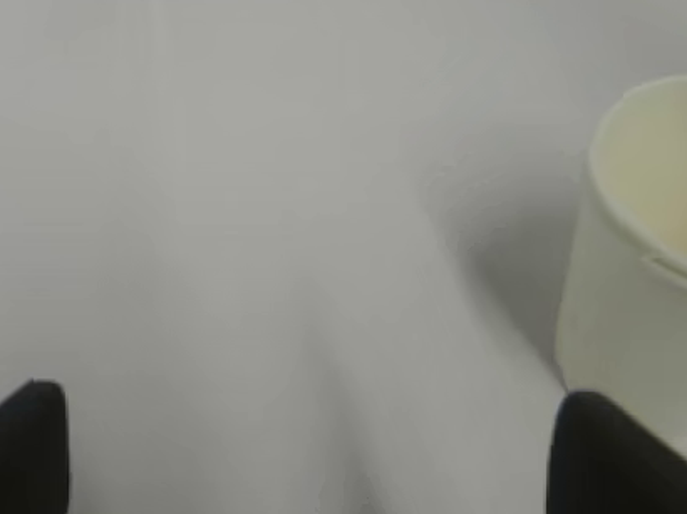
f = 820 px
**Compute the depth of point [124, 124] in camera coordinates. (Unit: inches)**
roughly 12.9 in

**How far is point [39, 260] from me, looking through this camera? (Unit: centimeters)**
roughly 28.2 cm

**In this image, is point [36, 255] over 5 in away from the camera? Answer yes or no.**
yes

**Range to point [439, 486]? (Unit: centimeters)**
roughly 23.5 cm

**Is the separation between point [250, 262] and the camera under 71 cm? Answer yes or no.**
yes

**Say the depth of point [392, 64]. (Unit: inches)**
roughly 14.1 in

